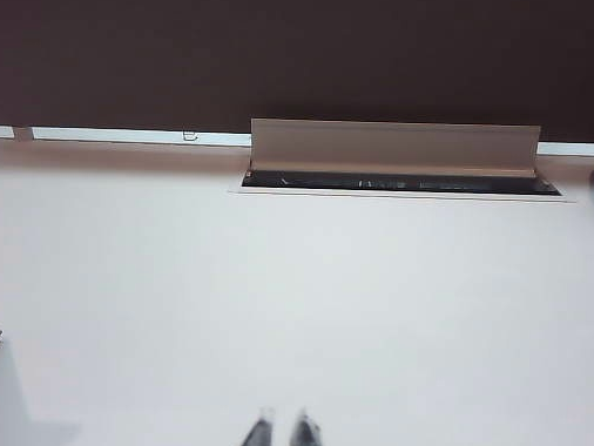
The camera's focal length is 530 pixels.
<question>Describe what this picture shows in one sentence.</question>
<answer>A plain white surface, probably a tabletop, has a long open slot with a raised flap along its far edge, with a dark brown area beyond it and blurry gripper tips at the bottom.</answer>
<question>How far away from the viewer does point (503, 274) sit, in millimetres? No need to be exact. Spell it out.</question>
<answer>four hundred forty-seven millimetres</answer>
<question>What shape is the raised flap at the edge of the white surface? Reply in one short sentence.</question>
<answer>It is a long, narrow rectangle.</answer>
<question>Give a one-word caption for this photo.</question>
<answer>Surface</answer>
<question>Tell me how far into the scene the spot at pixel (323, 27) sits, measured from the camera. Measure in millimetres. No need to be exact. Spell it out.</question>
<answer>six hundred thirty-six millimetres</answer>
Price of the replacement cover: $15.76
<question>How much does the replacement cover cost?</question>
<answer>It costs $15.76.</answer>
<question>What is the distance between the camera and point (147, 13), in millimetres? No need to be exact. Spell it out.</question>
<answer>six hundred forty-five millimetres</answer>
